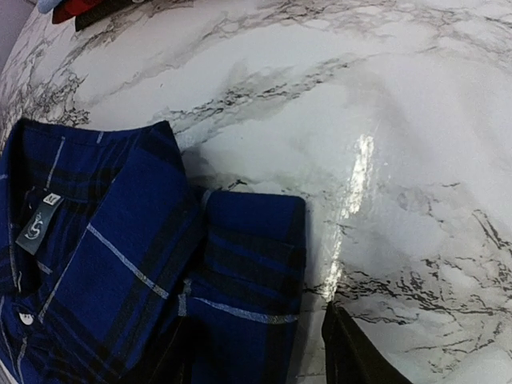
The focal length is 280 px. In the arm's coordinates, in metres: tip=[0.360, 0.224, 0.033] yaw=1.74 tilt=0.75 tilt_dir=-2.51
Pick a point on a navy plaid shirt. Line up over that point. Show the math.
Navy plaid shirt: at (141, 250)
Where the gripper would land: (252, 329)
Gap right in the picture ≈ -0.039 m
Gap up in the picture ≈ 0.030 m
Picture right, in the arm's axes = (cos(yaw), sin(yaw)) = (cos(1.74), sin(1.74)) = (-0.168, 0.986)
Picture up, in the arm's axes = (-sin(yaw), cos(yaw)) = (-0.986, -0.168)
Move = gap right × picture right + gap up × picture up = -0.039 × (-0.168, 0.986) + 0.030 × (-0.986, -0.168) = (-0.023, -0.043) m
Goal = tip + move = (0.360, 0.224) + (-0.023, -0.043) = (0.337, 0.181) m
Distance to move = √((-0.023)² + (-0.043)²) = 0.049 m
Lined up already (within 0.02 m)? 0.049 ≥ 0.02, so no
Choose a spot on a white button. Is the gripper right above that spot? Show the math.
White button: at (27, 319)
Where the gripper would land: (252, 329)
Gap right in the picture ≈ -0.119 m
Gap up in the picture ≈ -0.015 m, ignoring height (the point only appears above the landing spot because of the viewpoint)
Picture right, in the arm's axes = (cos(yaw), sin(yaw)) = (cos(1.74), sin(1.74)) = (-0.168, 0.986)
Picture up, in the arm's axes = (-sin(yaw), cos(yaw)) = (-0.986, -0.168)
Move = gap right × picture right + gap up × picture up = -0.119 × (-0.168, 0.986) + (-0.015) × (-0.986, -0.168) = (0.035, -0.115) m
Goal = tip + move = (0.360, 0.224) + (0.035, -0.115) = (0.395, 0.109) m
Distance to move = √(0.035² + (-0.115)²) = 0.120 m
Lined up (within 0.02 m)? 0.120 ≥ 0.02, so no
